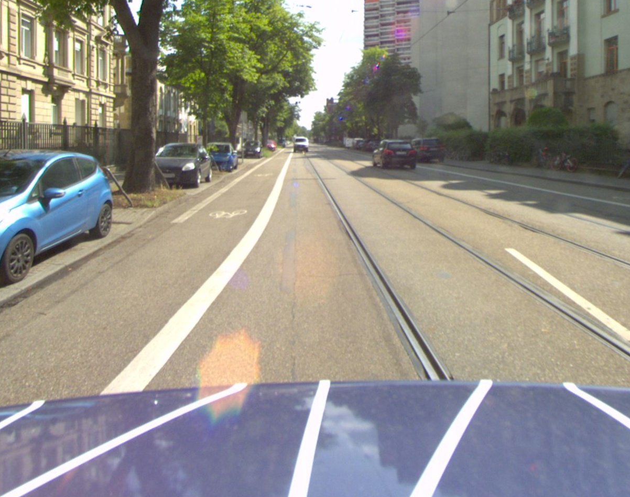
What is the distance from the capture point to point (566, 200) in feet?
42.0

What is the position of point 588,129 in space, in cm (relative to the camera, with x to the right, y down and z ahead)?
(1406, -605, 2342)

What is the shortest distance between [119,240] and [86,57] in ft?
89.2

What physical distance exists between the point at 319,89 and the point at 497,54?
20.4 m

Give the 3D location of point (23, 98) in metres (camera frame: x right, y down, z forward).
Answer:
(-15.07, -7.72, 23.89)

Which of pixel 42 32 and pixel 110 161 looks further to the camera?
pixel 42 32

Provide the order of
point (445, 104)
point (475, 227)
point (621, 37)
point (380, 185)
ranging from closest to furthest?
point (475, 227) → point (380, 185) → point (621, 37) → point (445, 104)

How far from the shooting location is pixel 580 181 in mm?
17019

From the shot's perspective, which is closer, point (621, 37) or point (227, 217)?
point (227, 217)

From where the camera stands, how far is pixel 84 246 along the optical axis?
8.15 metres

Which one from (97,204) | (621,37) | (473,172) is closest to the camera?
(97,204)

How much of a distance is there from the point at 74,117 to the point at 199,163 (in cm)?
1810

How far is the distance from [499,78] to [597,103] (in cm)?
1471

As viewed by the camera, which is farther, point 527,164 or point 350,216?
point 527,164

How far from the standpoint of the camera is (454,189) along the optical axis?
15225 millimetres

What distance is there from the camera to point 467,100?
55.2 metres

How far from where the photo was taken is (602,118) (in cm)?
2691

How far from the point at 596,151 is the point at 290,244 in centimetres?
2225

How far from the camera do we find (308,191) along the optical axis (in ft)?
49.4

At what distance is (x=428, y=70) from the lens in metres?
68.2

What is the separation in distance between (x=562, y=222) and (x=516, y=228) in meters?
1.31

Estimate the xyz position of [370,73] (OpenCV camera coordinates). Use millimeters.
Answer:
(8374, -25978, 67295)

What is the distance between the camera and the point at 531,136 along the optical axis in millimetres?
23497
